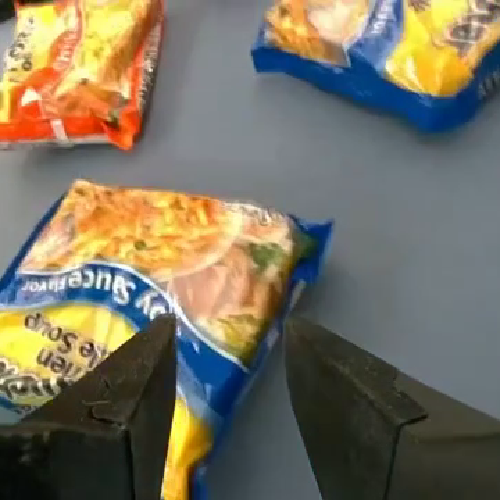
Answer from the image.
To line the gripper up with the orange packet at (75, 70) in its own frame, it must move 7 cm up.
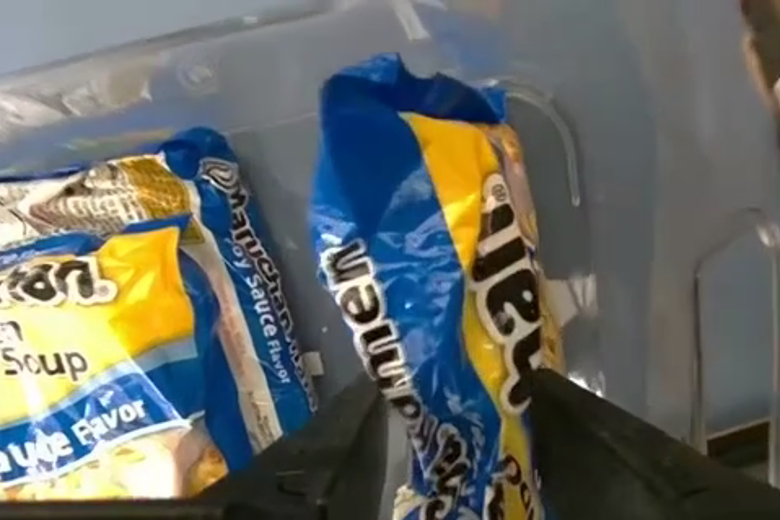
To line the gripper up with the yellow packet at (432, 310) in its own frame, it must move 2 cm up.
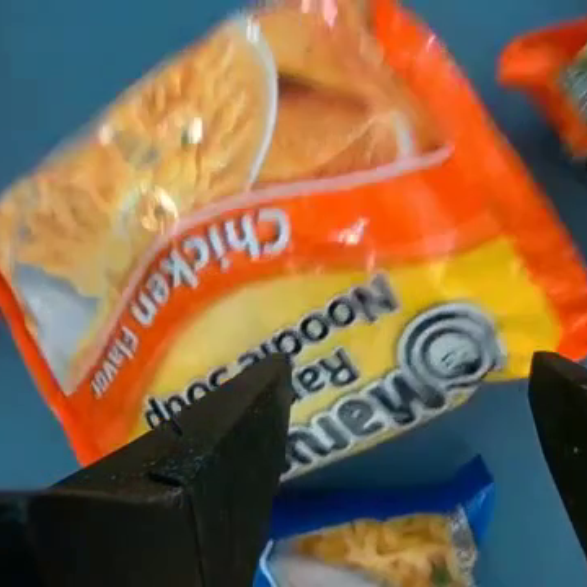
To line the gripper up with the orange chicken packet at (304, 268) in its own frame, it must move 2 cm up.
